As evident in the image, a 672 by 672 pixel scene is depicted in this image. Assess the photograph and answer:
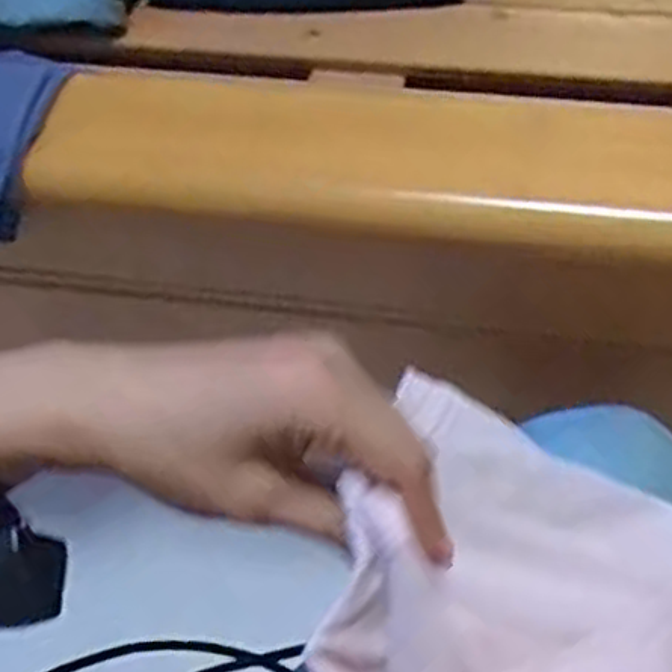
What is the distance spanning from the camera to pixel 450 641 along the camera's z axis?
13.25 inches

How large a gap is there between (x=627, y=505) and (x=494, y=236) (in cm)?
21.2

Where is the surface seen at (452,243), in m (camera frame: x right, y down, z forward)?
(0.072, -0.057, 0.603)

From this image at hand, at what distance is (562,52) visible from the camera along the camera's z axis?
0.715 m

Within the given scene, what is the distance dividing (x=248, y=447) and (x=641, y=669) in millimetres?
175

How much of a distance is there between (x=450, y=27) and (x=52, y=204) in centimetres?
32.6

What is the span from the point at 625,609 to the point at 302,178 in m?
0.344

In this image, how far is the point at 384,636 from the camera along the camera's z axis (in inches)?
13.01

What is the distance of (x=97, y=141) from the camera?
0.647 metres

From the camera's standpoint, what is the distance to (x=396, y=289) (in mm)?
639

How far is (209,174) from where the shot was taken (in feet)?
2.092

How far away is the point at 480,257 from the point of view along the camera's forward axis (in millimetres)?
600

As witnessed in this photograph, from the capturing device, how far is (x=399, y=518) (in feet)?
1.047

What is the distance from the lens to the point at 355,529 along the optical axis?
1.071ft

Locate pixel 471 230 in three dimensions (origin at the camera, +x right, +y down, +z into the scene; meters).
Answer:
(0.082, -0.064, 0.588)

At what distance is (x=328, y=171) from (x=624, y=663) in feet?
1.182

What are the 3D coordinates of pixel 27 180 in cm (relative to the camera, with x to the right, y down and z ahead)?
(-19.4, -9.9, 63.8)
